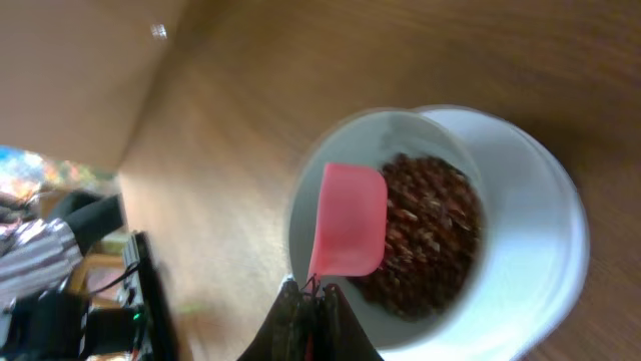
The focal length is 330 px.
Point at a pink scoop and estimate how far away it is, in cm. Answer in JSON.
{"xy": [348, 251], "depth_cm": 10.2}
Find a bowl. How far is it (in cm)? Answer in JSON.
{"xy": [491, 325], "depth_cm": 16.0}
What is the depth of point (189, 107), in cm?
60.7
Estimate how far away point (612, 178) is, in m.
0.168
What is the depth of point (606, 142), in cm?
17.3
